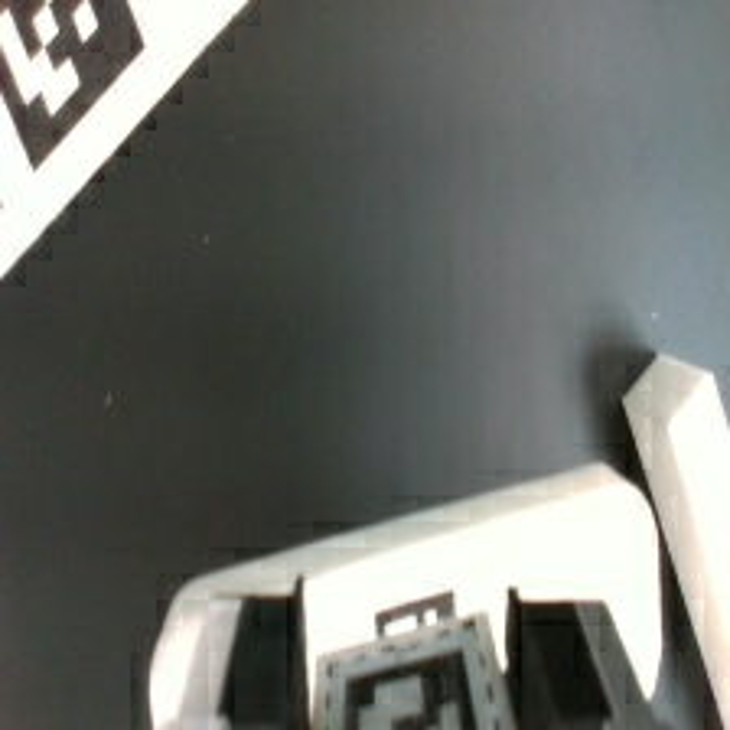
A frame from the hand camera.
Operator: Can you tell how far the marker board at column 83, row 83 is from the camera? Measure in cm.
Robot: 18.7 centimetres
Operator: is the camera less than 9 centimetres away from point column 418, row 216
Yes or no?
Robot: No
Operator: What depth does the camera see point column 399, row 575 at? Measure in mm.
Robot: 127 millimetres
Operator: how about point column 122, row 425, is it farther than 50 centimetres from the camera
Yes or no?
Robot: No
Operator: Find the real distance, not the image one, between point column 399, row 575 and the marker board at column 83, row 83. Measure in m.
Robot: 0.153 metres
